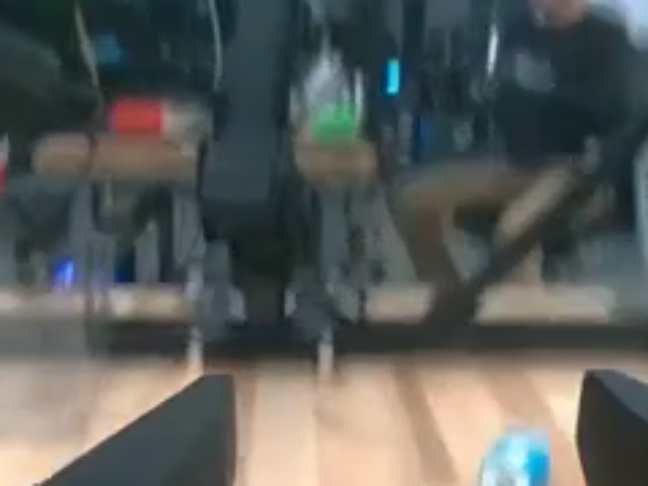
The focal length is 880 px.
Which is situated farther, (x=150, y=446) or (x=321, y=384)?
(x=321, y=384)

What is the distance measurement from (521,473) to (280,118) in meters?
0.345

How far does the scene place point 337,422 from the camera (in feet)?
2.080

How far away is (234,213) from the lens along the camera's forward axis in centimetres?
70.5

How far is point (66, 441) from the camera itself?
23.56 inches

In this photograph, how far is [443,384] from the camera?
705 millimetres

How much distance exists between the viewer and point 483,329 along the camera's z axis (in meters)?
0.775

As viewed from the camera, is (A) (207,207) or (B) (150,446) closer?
(B) (150,446)

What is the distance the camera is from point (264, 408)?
65.4cm

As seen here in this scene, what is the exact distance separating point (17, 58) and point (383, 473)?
330 millimetres

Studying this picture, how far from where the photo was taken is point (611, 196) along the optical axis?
2.451 feet

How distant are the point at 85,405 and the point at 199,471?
22.55 inches

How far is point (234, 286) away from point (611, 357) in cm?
33.9

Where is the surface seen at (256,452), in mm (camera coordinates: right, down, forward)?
(-45, 141, 589)

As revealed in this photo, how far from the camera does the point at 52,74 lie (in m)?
0.485

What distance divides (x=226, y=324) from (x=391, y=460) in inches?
9.40

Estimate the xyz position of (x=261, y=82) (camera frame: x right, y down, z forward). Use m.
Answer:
(-0.049, -0.127, 0.702)

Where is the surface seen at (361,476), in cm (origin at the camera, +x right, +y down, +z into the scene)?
(2.4, 14.9, 55.6)

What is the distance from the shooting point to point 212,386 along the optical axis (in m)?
0.099

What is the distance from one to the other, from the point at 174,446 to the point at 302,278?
0.681 metres
